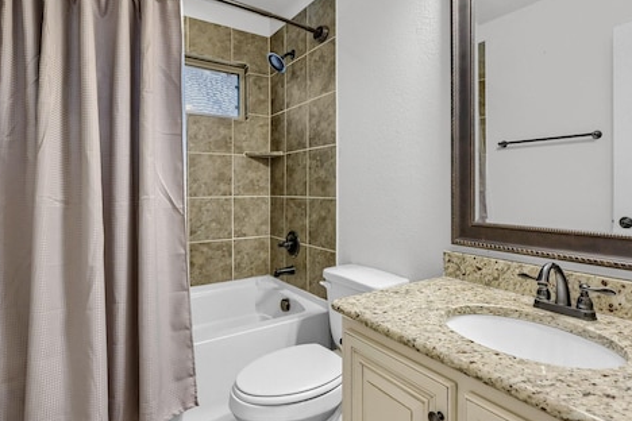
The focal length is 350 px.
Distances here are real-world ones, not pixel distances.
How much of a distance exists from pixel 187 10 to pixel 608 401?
105 inches

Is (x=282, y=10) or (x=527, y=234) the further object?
(x=282, y=10)

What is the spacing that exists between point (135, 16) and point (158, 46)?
0.58ft

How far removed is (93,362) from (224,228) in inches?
47.0

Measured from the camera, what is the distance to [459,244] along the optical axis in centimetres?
129

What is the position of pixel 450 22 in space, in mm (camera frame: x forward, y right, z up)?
(1267, 511, 719)

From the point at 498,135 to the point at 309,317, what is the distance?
4.40ft

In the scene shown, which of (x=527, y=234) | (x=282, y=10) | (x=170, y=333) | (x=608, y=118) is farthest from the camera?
(x=282, y=10)

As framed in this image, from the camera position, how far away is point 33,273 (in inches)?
50.9

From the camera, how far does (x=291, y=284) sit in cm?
240

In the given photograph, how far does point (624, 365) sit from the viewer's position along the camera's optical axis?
68 centimetres

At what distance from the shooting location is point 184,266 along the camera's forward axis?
5.22ft

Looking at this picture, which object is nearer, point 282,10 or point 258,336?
point 258,336

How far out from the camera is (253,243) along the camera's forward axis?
2590 mm

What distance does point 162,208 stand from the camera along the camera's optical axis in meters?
1.54

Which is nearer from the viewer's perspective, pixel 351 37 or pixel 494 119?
pixel 494 119

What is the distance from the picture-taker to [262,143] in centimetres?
259

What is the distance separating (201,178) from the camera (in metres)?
2.35

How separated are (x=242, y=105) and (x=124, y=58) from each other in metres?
1.11

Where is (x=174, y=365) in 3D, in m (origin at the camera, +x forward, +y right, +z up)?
(1.58, -0.63, -0.68)

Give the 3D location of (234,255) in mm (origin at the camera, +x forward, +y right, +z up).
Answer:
(2510, -585, -317)

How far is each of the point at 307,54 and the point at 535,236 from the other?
5.55 feet

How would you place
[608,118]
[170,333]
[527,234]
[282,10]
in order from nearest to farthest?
[608,118] → [527,234] → [170,333] → [282,10]
